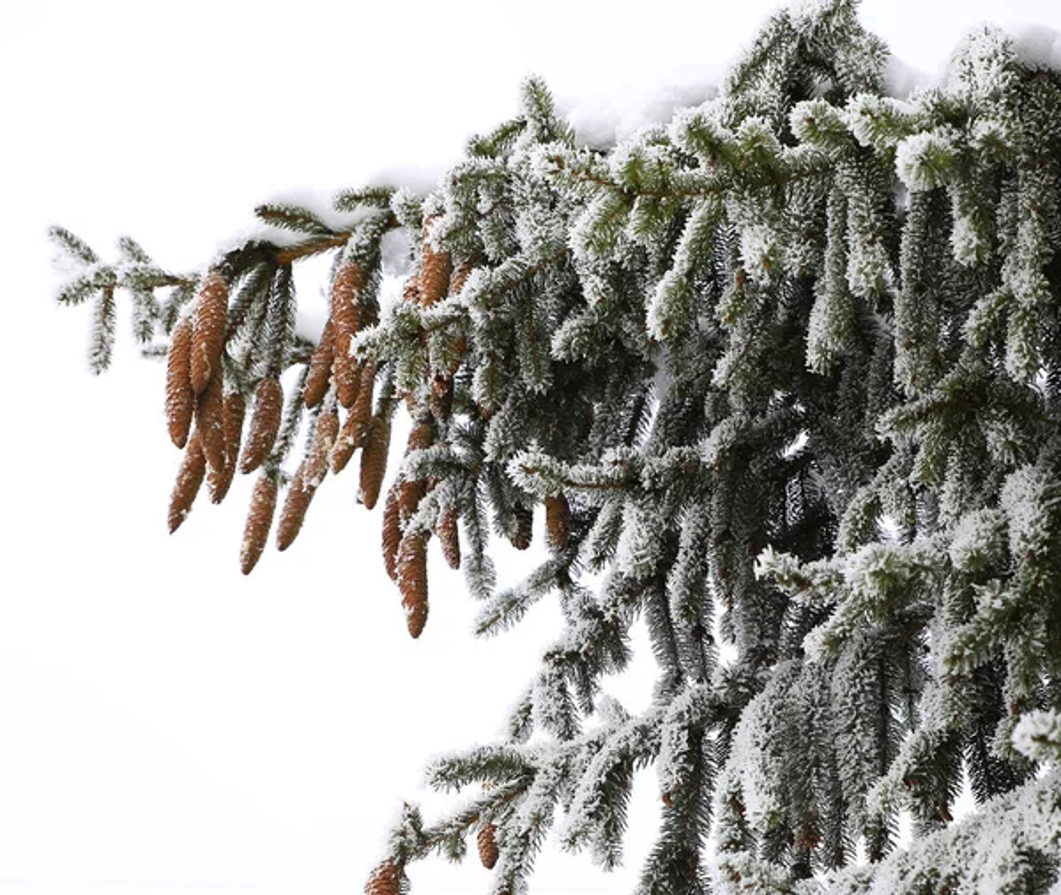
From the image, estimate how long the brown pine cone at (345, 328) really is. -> 0.12 meters
